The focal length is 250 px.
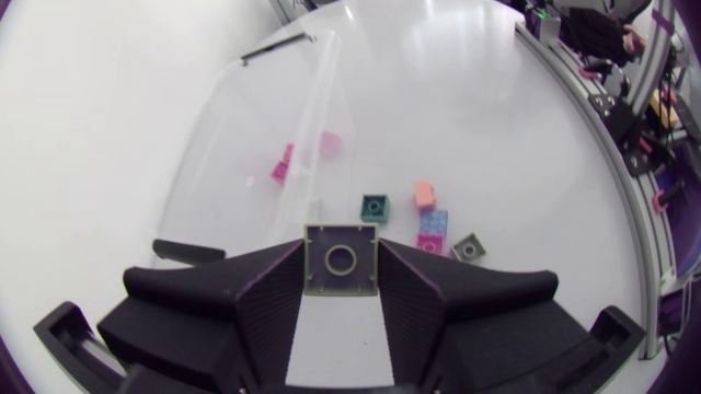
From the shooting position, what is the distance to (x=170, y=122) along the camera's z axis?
1.771 ft

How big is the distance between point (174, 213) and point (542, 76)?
2.713ft

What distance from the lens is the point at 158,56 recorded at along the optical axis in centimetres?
48.7

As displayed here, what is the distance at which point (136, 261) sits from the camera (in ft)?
1.246

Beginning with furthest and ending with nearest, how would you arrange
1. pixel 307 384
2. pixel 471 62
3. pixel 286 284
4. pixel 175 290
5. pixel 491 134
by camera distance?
pixel 471 62
pixel 491 134
pixel 307 384
pixel 286 284
pixel 175 290

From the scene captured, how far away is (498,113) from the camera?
1.074 feet

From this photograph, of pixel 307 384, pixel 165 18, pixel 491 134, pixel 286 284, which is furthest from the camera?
pixel 165 18

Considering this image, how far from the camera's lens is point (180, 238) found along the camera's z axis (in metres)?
0.424

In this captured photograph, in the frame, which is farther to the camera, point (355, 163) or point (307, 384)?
point (355, 163)

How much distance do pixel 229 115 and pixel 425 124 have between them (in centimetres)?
29.5

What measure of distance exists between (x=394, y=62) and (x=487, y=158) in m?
0.289

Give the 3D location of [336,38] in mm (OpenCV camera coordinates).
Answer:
(-4, -163, 257)

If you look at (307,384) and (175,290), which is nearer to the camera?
(175,290)

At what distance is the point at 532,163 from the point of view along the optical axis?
0.883 feet

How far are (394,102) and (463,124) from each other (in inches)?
4.99

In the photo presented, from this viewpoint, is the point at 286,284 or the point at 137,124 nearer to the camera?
the point at 286,284

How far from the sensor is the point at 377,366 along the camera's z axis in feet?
0.714

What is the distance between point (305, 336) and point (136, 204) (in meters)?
0.459

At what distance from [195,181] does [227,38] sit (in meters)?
0.825

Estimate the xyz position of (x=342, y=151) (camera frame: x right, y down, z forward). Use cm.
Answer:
(0.3, -4.2, 39.0)

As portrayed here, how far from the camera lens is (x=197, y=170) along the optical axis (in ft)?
0.874

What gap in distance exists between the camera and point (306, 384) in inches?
8.87

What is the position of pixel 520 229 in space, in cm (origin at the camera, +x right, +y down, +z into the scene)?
(21.8, 6.1, 23.8)
